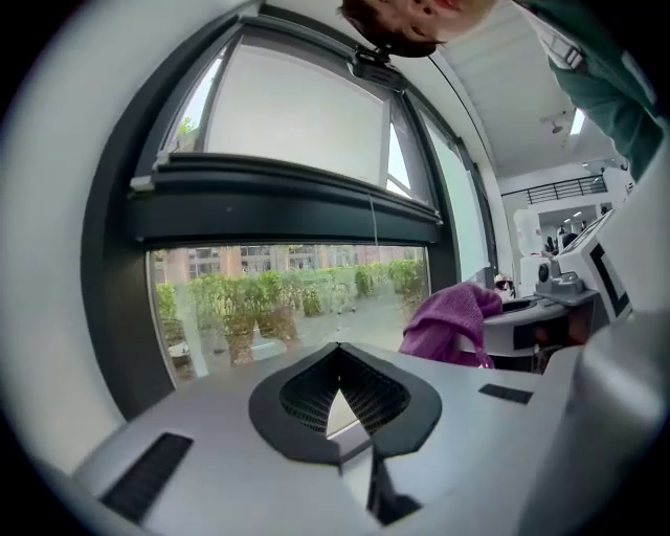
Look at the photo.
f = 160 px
quick check: the surface at (202, 239) or the surface at (451, 235) closer to cam?
Answer:
The surface at (202, 239)
Guess how far the surface at (395, 253) is from the lens. [centimetres]
Answer:
Around 54.4 centimeters
What is the distance between the camera and the surface at (451, 154), in centimetres?
Answer:
Around 117.8 centimeters
Along the viewing direction, how far away is the surface at (297, 228), in centimetres?
Answer:
Around 24.9 centimeters
